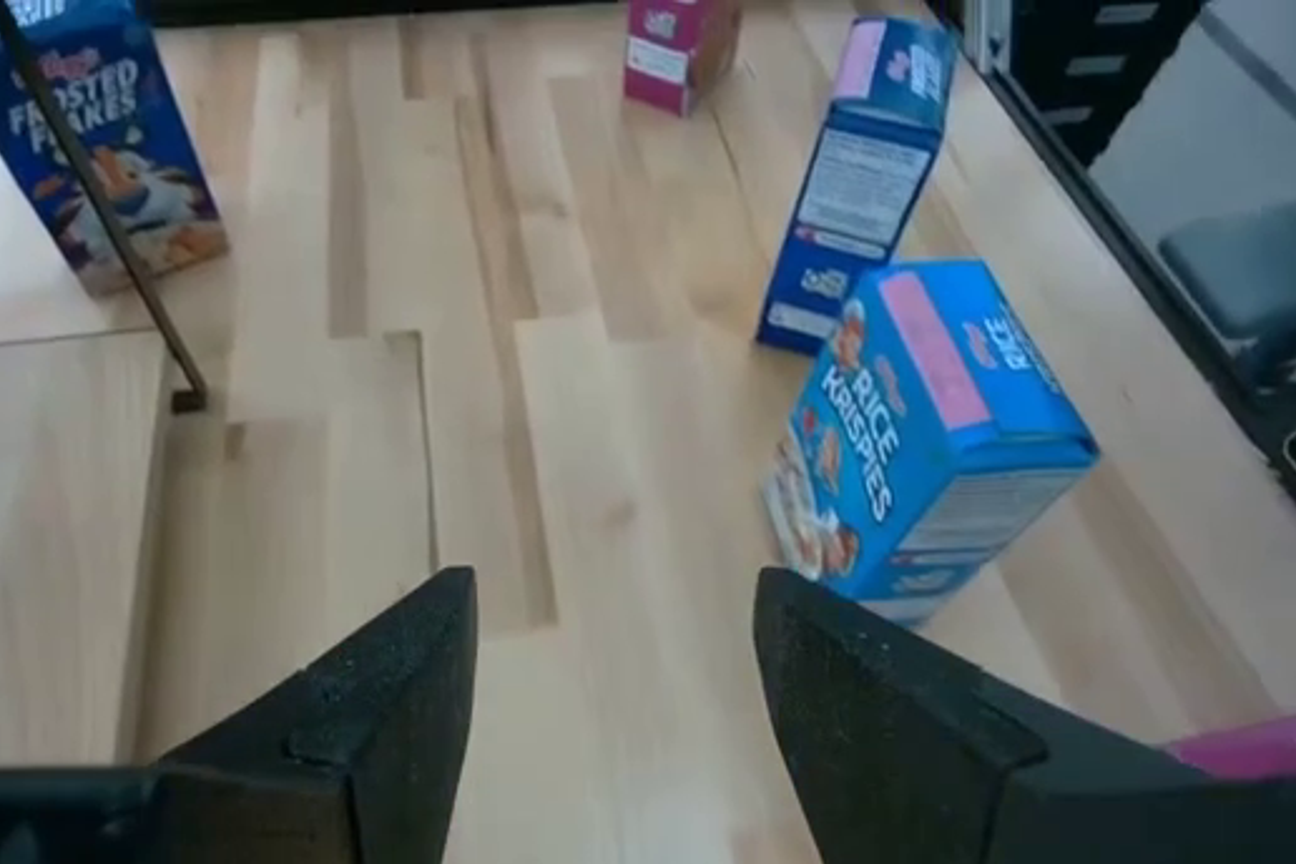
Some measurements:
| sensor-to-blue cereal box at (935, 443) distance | 21.5 cm |
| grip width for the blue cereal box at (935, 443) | 8.0 cm |
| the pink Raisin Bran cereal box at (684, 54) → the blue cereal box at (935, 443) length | 32.5 cm |
